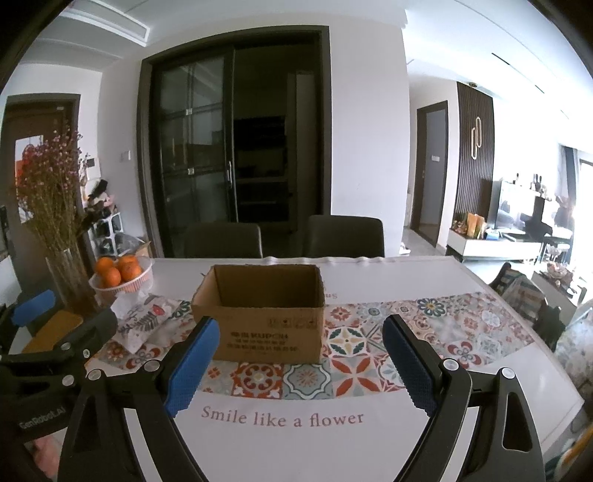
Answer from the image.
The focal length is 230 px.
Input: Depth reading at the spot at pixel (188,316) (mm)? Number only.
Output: 539
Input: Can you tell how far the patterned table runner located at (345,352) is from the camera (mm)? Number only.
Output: 439
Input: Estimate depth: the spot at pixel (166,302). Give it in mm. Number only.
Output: 517
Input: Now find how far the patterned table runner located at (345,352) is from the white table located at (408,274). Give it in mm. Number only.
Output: 430
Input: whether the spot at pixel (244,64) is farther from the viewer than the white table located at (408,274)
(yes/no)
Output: yes
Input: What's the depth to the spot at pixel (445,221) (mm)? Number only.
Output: 2550
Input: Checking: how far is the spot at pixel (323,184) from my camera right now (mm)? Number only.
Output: 1543
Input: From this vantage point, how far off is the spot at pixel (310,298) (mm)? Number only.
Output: 511
